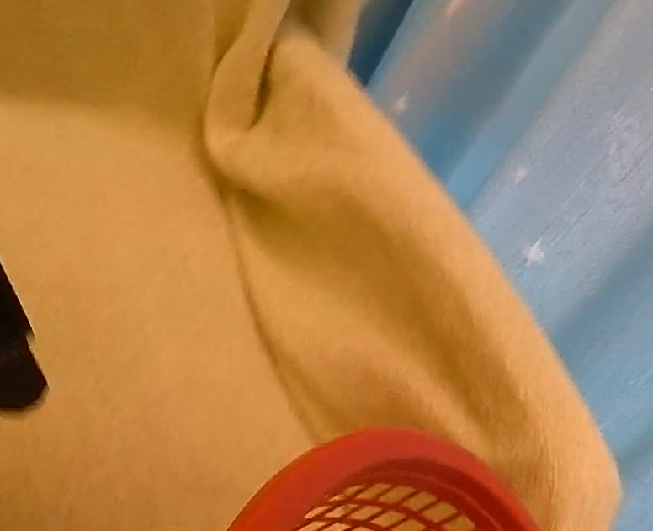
nearer the camera? the spot at 168,358 or the spot at 149,54
Answer:
The spot at 168,358
What's the distance from my viewpoint to the spot at 34,292, in inches? No need to be exact. Don't use digits.
Answer:
Fourteen inches
Tell me the distance between the camera and the spot at 570,341. [inches] No need to be exact. Don't use digits.
Answer:
Eighteen inches
If I drew a straight line from the spot at 168,358 to the spot at 149,54, how long would it be, in inches? No need to be exact. Don't use digits.
Answer:
Sixteen inches
In this picture, how far from the camera is the spot at 168,299, in inches? No need to be exact. Don't use digits.
Answer:
Sixteen inches
What's the additional depth of the spot at 245,322 compared with the spot at 199,395, in inches? No need to be exact. Don't use digits.
Answer:
Three inches
How far is the spot at 168,299 located from the spot at 570,341, in inches? No need to be exact. Don't use digits.
Answer:
Twelve inches
